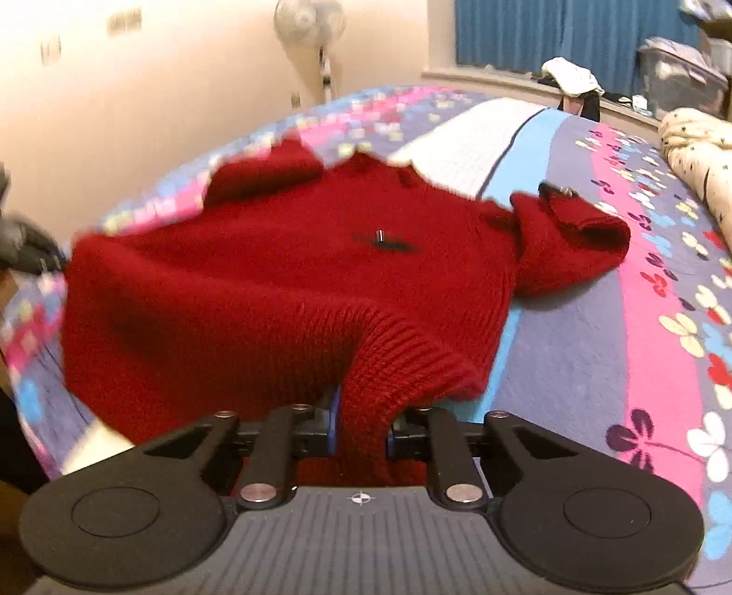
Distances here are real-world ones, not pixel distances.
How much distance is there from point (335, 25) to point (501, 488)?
2166 millimetres

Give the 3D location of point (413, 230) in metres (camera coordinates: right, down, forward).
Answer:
(0.056, -0.079, 0.406)

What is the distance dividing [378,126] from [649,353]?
0.80m

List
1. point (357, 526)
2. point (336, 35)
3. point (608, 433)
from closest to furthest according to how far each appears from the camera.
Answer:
point (357, 526) → point (608, 433) → point (336, 35)

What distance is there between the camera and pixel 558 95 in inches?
58.17

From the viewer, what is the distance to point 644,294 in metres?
0.33

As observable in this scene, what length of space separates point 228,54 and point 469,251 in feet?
5.95

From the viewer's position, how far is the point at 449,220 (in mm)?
423

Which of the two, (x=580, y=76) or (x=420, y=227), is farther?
(x=580, y=76)

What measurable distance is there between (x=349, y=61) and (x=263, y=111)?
2.090ft

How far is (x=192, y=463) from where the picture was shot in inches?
2.37

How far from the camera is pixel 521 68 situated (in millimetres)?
1920

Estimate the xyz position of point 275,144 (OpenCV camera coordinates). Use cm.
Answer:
(-21.2, -36.3, 75.2)

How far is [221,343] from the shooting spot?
206 millimetres

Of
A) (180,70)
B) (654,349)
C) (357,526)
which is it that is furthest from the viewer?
(180,70)

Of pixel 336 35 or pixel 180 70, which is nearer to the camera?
pixel 180 70

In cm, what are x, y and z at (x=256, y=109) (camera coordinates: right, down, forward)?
(-62.5, -108.8, 174.4)

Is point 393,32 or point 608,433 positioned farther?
point 393,32

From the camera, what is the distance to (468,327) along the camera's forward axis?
27.9 centimetres

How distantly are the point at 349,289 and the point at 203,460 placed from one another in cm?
26.7

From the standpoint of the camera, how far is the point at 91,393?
8.38 inches

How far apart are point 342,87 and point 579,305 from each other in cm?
219.1

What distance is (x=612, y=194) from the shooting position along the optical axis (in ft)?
1.84
